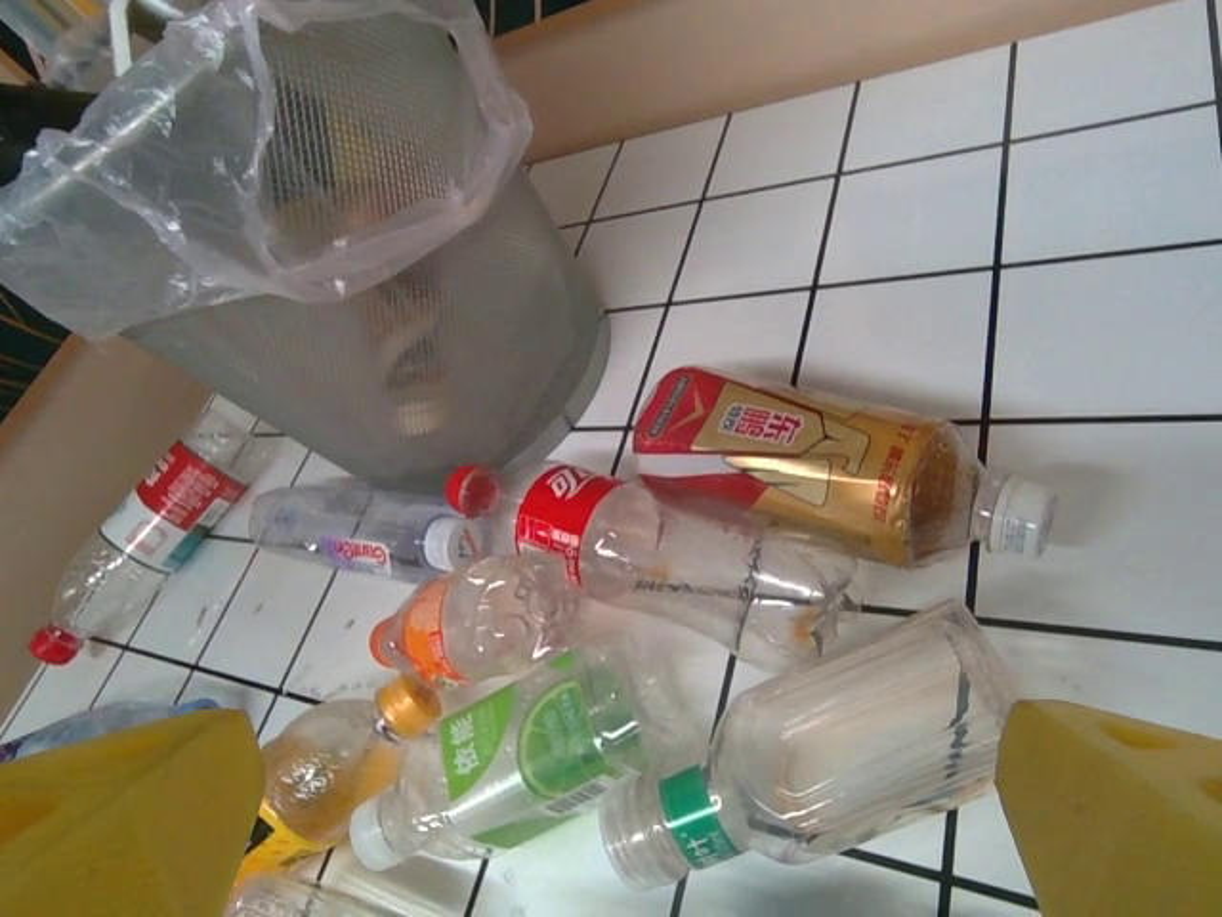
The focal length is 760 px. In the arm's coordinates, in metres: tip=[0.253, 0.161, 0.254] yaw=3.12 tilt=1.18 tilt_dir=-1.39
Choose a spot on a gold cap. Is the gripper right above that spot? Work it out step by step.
Gold cap: at (409, 705)
Where the gripper would land: below the image
Gap right in the image ≈ -0.217 m
Gap up in the image ≈ 0.111 m
Image right, in the arm's axes = (cos(yaw), sin(yaw)) = (cos(3.12), sin(3.12)) = (-1.000, 0.022)
Image up, in the arm's axes = (-sin(yaw), cos(yaw)) = (-0.022, -1.000)
Move = gap right × image right + gap up × image up = -0.217 × (-1.000, 0.022) + 0.111 × (-0.022, -1.000) = (0.215, -0.116) m
Target = tip + move = (0.253, 0.161) + (0.215, -0.116) = (0.468, 0.045) m
Distance to move = √(0.215² + (-0.116)²) = 0.244 m
Lined up (within 0.02 m)? 0.244 ≥ 0.02, so no
